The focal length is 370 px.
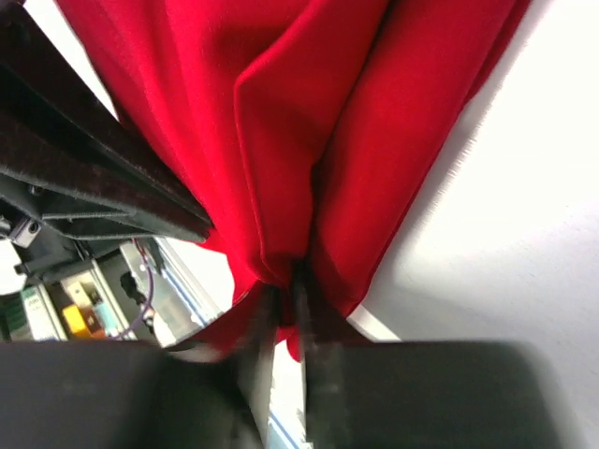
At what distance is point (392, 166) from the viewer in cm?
8.9

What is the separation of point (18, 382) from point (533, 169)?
7.6 cm

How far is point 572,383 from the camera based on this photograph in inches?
3.12

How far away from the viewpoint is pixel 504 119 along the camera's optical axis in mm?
63

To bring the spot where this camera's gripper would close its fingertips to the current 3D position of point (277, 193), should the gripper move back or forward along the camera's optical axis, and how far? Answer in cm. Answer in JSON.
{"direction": "back", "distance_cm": 4.0}

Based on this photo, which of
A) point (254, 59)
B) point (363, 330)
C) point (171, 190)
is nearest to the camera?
point (254, 59)

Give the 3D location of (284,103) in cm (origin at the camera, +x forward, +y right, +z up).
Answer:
(9.1, -0.4, 3.1)

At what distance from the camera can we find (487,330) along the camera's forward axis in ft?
0.297

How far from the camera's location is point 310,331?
0.082 meters

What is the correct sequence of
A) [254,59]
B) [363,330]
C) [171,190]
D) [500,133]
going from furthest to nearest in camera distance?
[171,190] > [363,330] > [254,59] > [500,133]

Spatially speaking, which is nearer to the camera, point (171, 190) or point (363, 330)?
point (363, 330)

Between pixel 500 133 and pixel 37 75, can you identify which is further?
pixel 37 75

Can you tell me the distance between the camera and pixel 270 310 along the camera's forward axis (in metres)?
0.097

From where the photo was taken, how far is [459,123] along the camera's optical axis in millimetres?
71

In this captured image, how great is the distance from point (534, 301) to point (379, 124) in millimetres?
51

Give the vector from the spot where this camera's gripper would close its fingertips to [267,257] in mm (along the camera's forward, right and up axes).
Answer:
(-26, -6, 9)

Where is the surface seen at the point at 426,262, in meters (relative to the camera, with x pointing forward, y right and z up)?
(0.095, 0.032, -0.009)

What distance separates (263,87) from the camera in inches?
3.45

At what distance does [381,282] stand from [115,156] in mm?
133

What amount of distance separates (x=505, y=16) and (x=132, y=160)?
0.160 m

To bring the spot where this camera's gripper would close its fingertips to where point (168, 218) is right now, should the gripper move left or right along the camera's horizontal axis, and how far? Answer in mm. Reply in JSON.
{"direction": "left", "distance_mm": 61}

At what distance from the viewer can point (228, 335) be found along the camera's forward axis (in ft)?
0.264

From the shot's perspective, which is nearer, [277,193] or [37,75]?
[277,193]

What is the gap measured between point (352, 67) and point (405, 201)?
3.4 centimetres

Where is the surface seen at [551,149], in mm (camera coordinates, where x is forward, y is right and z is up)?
(60, 41, 13)

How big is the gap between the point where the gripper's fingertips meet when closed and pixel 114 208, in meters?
0.088
